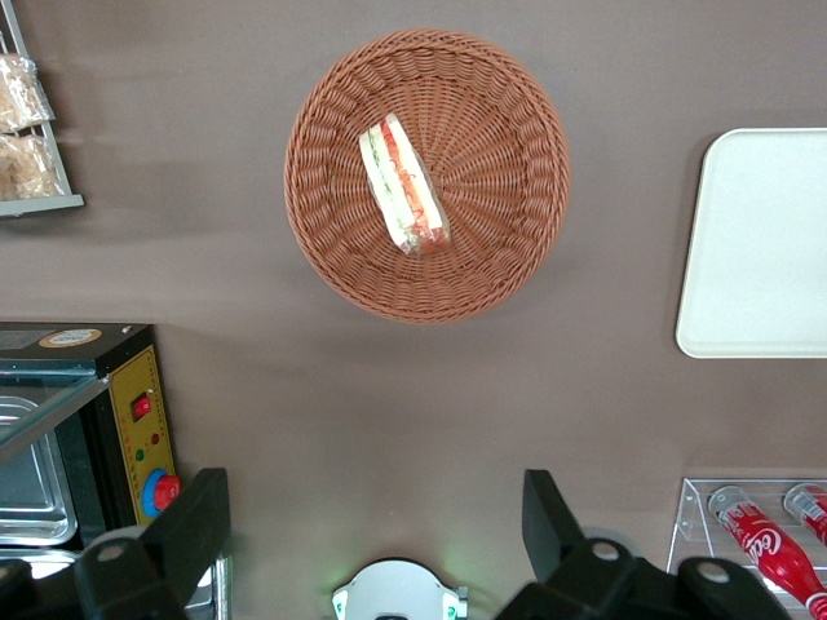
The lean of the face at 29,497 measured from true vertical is 87°.
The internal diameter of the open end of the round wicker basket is 27 cm.
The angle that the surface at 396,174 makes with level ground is 43°.
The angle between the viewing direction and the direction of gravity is 17°.
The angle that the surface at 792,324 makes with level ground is 0°.
